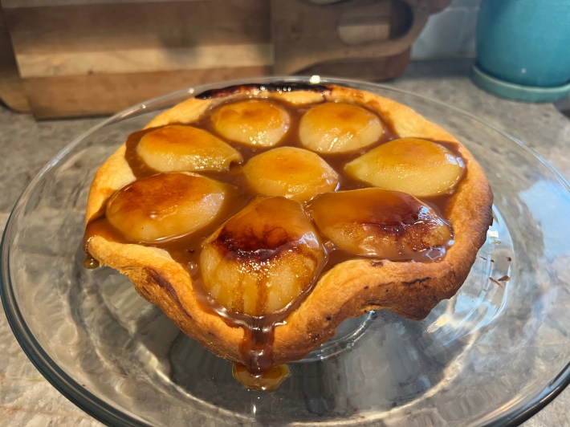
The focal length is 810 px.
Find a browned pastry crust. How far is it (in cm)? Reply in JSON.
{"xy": [336, 282], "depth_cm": 42.6}
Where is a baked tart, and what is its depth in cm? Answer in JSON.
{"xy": [287, 217], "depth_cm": 44.4}
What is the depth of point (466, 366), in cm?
44.3
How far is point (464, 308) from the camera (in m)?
0.480
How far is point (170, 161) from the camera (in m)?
0.501
